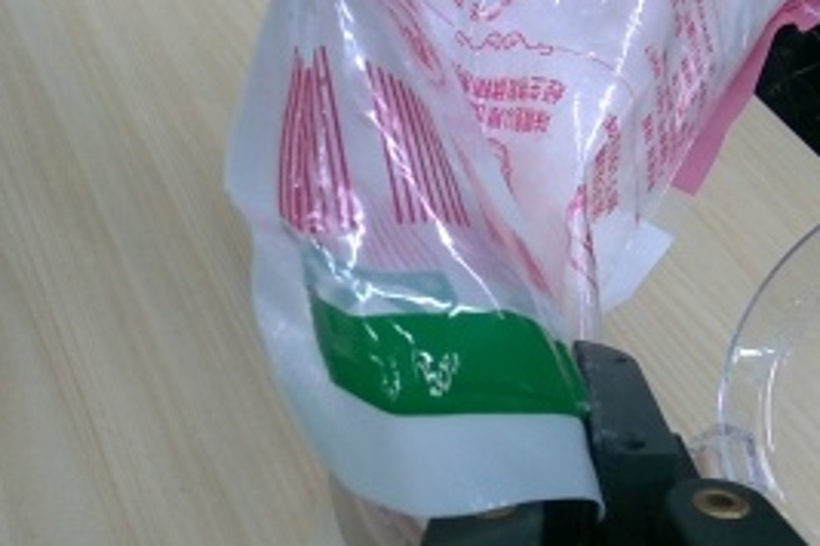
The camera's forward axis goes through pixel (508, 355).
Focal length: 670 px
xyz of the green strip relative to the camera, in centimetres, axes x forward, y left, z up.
[8.4, 1.1, -0.1]
